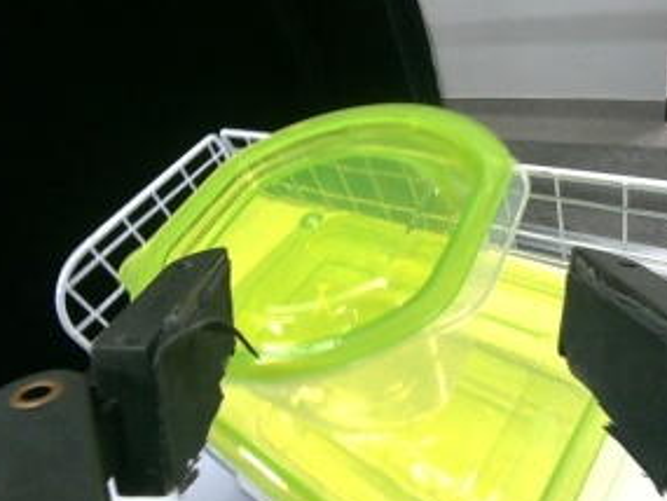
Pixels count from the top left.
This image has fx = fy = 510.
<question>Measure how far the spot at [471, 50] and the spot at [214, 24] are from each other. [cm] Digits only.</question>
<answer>93.5</answer>
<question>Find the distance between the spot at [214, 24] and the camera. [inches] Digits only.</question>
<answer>47.1</answer>
